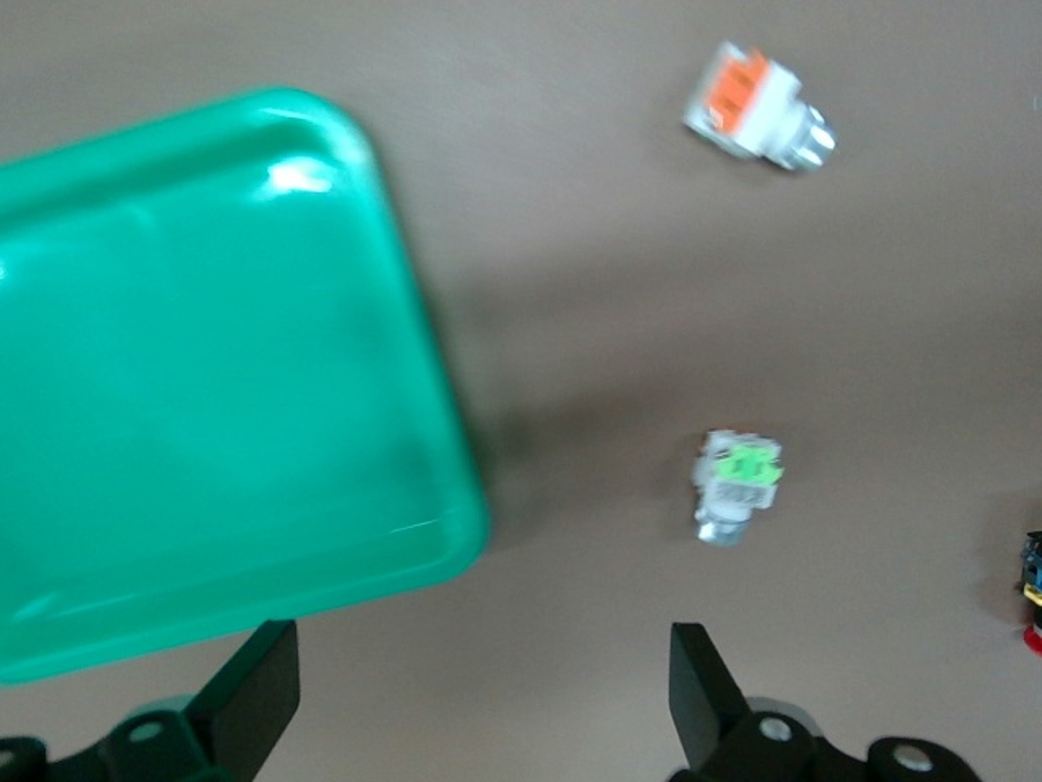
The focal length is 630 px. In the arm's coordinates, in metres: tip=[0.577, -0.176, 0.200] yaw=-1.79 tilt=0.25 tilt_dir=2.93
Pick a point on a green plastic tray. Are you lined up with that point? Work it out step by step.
Green plastic tray: pixel (233, 443)
Going straight down, the gripper lands at: (505, 393)
Gap right in the image ~ -0.155 m
Gap up in the image ~ -0.025 m
Image right, in the arm's axes = (cos(yaw), sin(yaw)) = (cos(-1.79), sin(-1.79)) = (-0.217, -0.976)
Image up, in the arm's axes = (-sin(yaw), cos(yaw)) = (0.976, -0.217)
Move = gap right * image right + gap up * image up = -0.155 * (-0.217, -0.976) + (-0.025) * (0.976, -0.217) = (0.009, 0.157) m
New position = tip + move = (0.577, -0.176) + (0.009, 0.157) = (0.586, -0.019) m
Distance to move = sqrt(0.009**2 + 0.157**2) = 0.157 m
Lined up (within 0.02 m)? 0.157 >= 0.02, so no
